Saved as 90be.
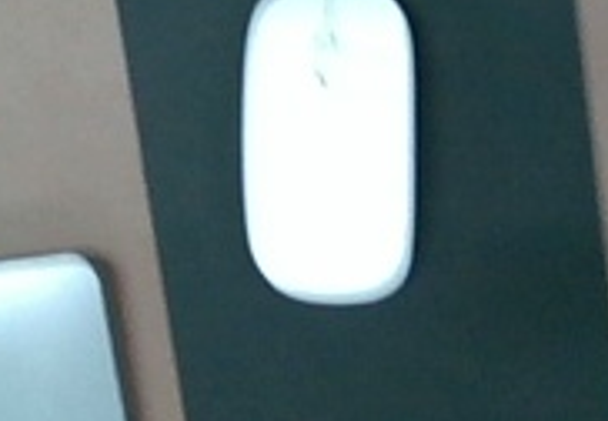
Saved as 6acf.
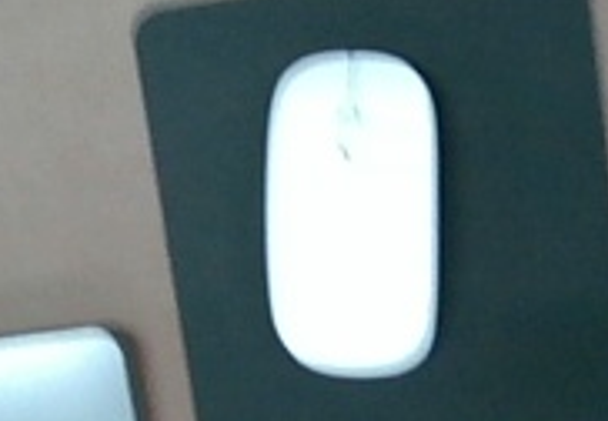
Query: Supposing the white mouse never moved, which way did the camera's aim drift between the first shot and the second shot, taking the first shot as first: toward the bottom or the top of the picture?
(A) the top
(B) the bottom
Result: (A) the top
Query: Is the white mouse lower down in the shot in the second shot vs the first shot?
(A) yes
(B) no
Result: (A) yes
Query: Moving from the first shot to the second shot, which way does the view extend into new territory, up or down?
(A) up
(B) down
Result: (A) up
